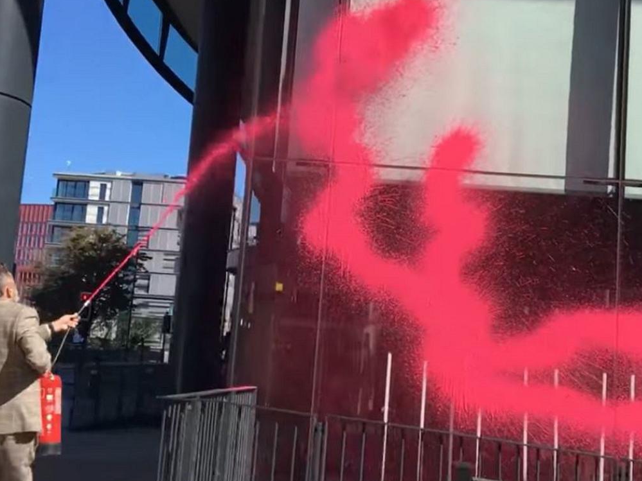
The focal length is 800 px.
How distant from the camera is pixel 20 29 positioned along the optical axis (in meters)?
6.89

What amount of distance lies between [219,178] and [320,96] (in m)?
7.56

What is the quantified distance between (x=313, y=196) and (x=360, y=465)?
9.28ft

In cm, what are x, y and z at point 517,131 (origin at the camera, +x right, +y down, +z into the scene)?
(186, -103, 756)

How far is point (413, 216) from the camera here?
7553 millimetres

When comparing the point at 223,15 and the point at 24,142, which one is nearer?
the point at 24,142

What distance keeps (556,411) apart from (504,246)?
5.24 feet

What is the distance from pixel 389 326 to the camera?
24.1 ft

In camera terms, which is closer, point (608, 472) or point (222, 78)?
point (608, 472)

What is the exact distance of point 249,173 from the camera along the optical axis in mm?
7392

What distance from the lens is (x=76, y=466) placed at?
31.8ft

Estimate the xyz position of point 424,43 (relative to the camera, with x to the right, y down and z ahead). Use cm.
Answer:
(100, -191, 775)

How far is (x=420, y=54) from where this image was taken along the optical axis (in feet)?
25.4

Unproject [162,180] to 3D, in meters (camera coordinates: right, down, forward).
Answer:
(-8.44, -3.21, 42.74)

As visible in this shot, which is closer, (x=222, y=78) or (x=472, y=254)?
(x=472, y=254)

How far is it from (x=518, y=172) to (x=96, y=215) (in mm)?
75923

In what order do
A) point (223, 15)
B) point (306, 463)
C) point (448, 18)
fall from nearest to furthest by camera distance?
point (306, 463) → point (448, 18) → point (223, 15)

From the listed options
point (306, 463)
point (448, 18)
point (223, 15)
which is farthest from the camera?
point (223, 15)

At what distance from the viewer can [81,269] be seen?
29580 millimetres

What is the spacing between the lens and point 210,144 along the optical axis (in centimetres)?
1521

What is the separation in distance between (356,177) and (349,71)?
1.07m

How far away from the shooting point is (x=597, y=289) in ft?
24.4

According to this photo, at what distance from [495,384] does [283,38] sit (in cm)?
386
